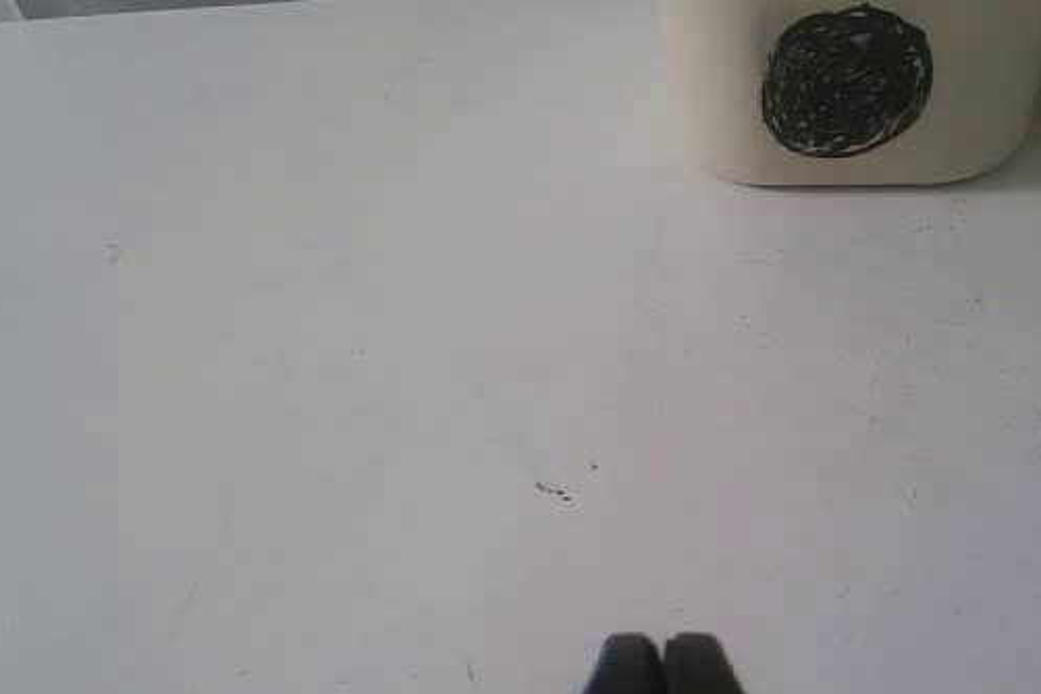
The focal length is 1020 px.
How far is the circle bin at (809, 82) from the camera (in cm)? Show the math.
Actual span: about 15.1 cm
Edges: (676, 84), (1037, 84)
Apparent span = 1037 - 676 = 361 px
Distance from the camera = focal length * actual span / apparent span = 1020 * 15.1 / 361 = 42.7 cm
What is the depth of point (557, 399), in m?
0.362
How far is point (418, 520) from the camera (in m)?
0.322
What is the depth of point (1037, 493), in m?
0.315
